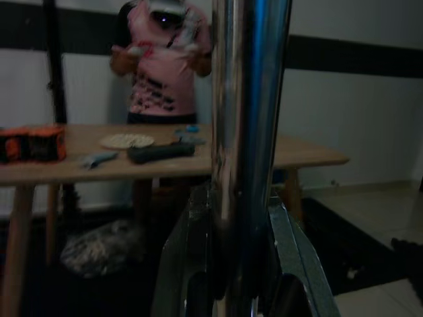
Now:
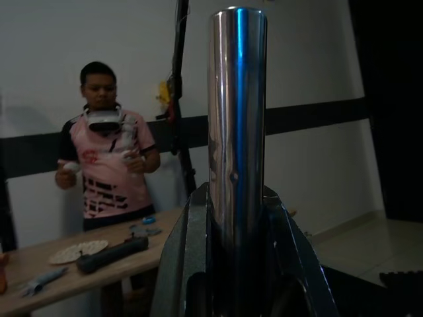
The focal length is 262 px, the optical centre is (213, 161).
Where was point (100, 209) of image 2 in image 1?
[146, 106]
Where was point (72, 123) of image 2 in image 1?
[131, 6]
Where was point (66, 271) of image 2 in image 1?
[117, 156]
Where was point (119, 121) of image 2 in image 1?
[181, 14]
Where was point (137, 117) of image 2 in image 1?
[200, 16]
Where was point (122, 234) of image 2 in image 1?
[167, 135]
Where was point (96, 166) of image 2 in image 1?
[150, 60]
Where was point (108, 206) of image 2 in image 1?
[155, 104]
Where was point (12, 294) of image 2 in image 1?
[71, 162]
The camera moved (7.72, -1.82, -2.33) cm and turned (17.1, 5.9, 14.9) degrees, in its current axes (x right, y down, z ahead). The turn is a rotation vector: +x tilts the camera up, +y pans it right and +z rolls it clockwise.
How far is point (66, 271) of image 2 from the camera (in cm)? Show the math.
In image 1: (117, 156)
Lens distortion: small
Without the rotation = (117, 156) rotated by (-17.1, -5.9, -14.9) degrees = (92, 269)
Disparity in x = 92 − 66 = 26 px
Pixels from centre = 92 − 213 = -121 px
Depth = (focal length × move right − pixels from centre × move ahead) / disparity = (262 × 7.72 − (-121) × (-2.33)) / 26 = (2022.64 − 281.93) / 26 = 1740.71 / 26 = 67.0 cm
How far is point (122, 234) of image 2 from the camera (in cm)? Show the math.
In image 1: (167, 135)
Lens distortion: small
Without the rotation = (167, 135) rotated by (-17.1, -5.9, -14.9) degrees = (142, 231)
Disparity in x = 142 − 122 = 20 px
Pixels from centre = 142 − 213 = -71 px
Depth = (focal length × move right − pixels from centre × move ahead) / disparity = (262 × 7.72 − (-71) × (-2.33)) / 20 = (2022.64 − 165.43) / 20 = 1857.21 / 20 = 92.9 cm
